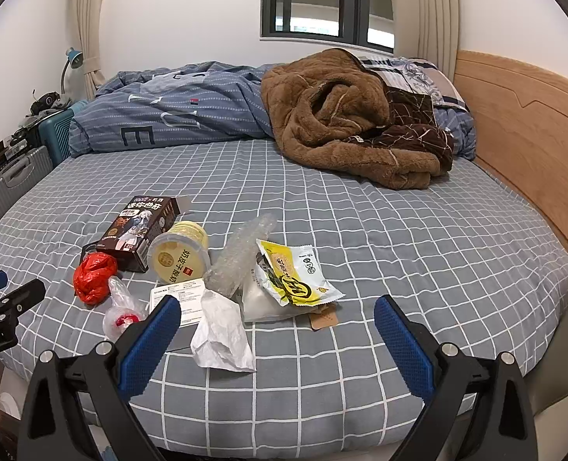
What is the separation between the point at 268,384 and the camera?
21.4 centimetres

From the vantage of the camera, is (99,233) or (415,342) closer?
(415,342)

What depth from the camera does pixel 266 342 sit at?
0.25 m

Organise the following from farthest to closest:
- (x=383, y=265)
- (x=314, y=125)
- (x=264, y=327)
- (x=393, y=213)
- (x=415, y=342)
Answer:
(x=314, y=125) → (x=393, y=213) → (x=383, y=265) → (x=264, y=327) → (x=415, y=342)

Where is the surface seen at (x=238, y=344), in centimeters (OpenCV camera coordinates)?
(-4.5, 11.3, 21.6)

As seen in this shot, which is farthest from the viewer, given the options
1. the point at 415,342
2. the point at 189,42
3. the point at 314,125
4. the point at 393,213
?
the point at 189,42

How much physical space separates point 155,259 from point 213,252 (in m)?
0.10

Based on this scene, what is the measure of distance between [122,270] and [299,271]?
0.28m

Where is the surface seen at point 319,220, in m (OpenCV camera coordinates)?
(0.067, -0.020, 0.452)

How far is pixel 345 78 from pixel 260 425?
0.87 meters

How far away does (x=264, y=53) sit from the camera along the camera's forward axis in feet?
3.23

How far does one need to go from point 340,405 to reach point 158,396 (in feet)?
0.64

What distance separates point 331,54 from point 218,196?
821 mm

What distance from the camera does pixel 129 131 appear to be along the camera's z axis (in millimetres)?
754

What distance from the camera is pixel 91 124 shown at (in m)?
0.71

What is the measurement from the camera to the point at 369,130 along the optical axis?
70.6 centimetres

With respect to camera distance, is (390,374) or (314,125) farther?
(314,125)

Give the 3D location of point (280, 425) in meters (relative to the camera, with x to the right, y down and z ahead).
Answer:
(-0.002, 0.199, 0.185)

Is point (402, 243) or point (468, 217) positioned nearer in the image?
point (402, 243)

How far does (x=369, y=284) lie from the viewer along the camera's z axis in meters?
0.33

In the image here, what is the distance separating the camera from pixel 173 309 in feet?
0.32

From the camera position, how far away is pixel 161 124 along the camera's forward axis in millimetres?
762

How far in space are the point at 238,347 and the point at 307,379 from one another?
0.08m
